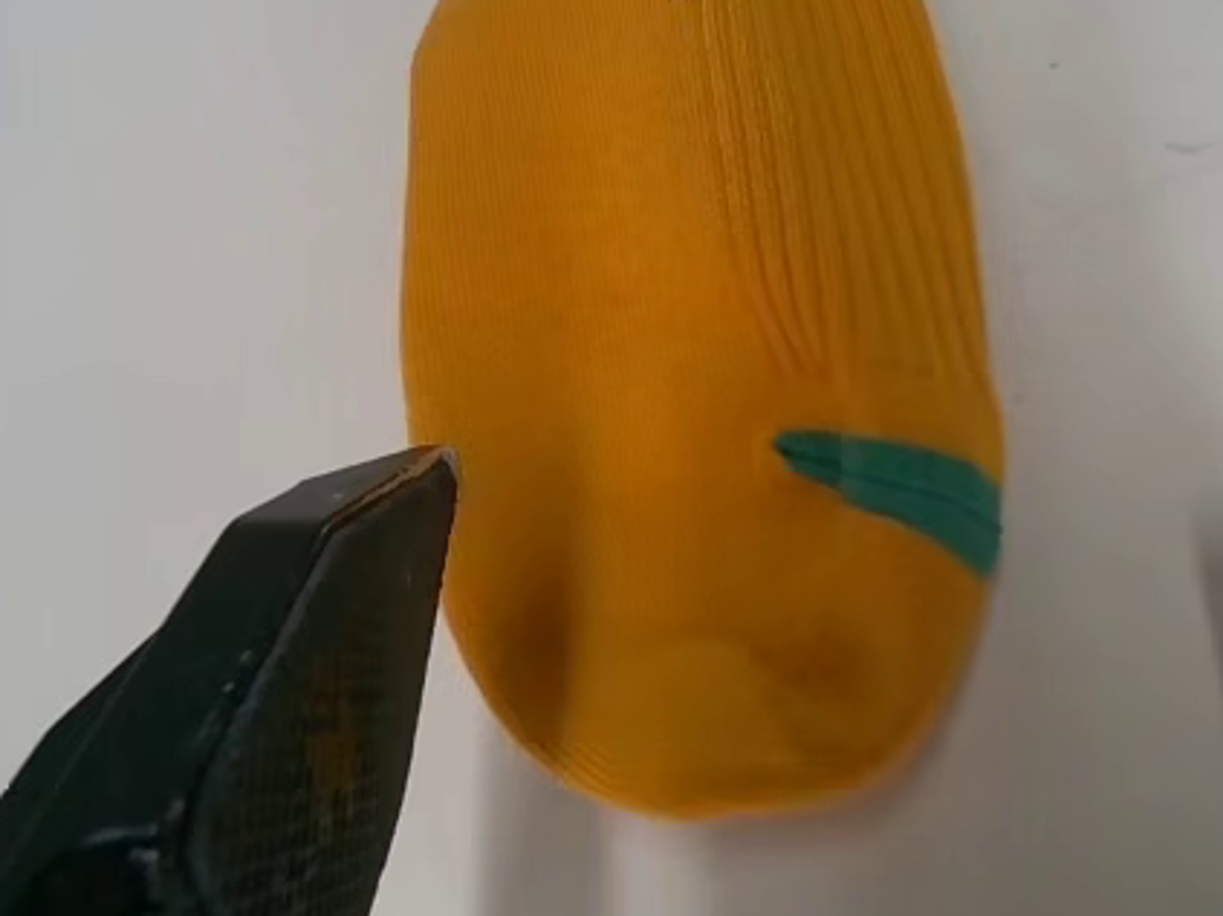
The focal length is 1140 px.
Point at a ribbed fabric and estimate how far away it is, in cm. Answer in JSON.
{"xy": [695, 226], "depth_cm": 12.1}
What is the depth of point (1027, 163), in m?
0.137
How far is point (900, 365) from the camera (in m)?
0.119
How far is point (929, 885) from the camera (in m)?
0.111
